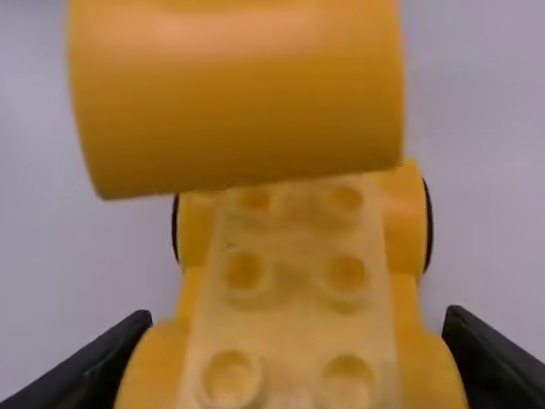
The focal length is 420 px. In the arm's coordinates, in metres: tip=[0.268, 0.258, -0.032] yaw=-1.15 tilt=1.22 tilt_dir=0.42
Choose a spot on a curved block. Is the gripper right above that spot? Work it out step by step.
Curved block: at (238, 73)
Going straight down, the gripper lands at: (299, 332)
Error right in the picture ≈ -0.007 m
Error up in the picture ≈ -0.005 m (measured parallel to the ground, though from here the point appears above the landing spot)
Picture right, in the arm's axes = (cos(yaw), sin(yaw)) = (cos(-1.15), sin(-1.15)) = (0.408, -0.913)
Picture up, in the arm's axes = (-sin(yaw), cos(yaw)) = (0.913, 0.408)
Move = error right * picture right + error up * picture up = -0.007 * (0.408, -0.913) + (-0.005) * (0.913, 0.408) = (-0.007, 0.004) m
Target = tip + move = (0.268, 0.258) + (-0.007, 0.004) = (0.261, 0.262) m
Distance to move = sqrt((-0.007)^2 + 0.004^2) = 0.008 m
Lined up (within 0.02 m)? 0.008 < 0.02, so yes
